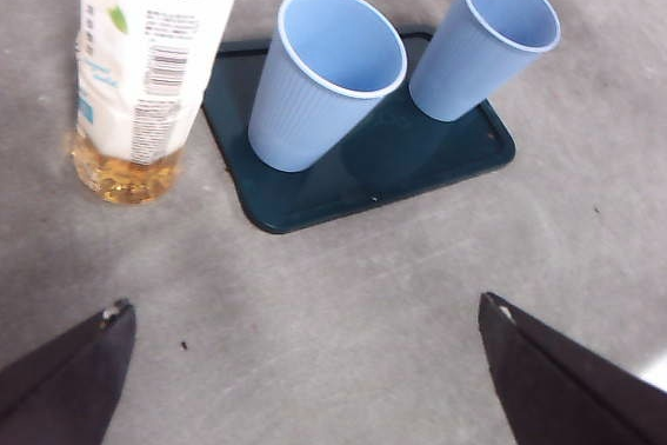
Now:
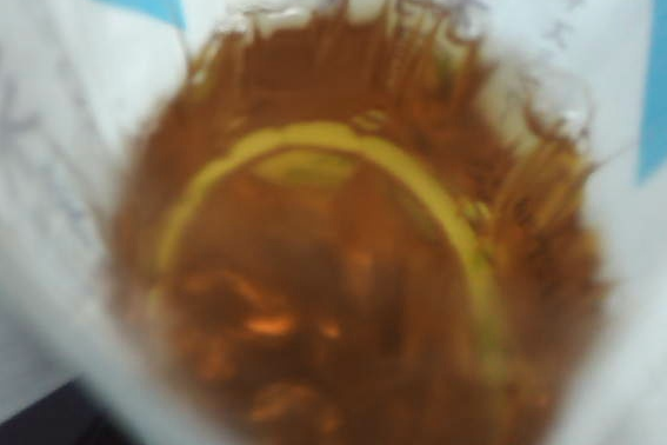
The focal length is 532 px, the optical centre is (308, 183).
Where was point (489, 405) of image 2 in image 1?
on the gripper
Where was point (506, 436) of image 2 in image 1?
on the gripper
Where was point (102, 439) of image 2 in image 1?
on the gripper
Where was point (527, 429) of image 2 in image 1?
on the gripper
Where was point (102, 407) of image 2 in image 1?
on the gripper
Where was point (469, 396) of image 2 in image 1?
on the gripper
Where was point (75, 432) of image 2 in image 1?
on the gripper
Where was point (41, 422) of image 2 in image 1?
on the gripper
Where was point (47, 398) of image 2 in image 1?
on the gripper
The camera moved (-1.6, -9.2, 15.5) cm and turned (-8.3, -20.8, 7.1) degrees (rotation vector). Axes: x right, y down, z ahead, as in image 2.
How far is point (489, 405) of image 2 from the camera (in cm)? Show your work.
Match in image 1: it moves with the camera, so can't triangulate
Estimated depth ≈ 8.0 cm
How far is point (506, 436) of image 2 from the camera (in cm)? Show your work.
Match in image 1: it moves with the camera, so can't triangulate
Estimated depth ≈ 7.6 cm
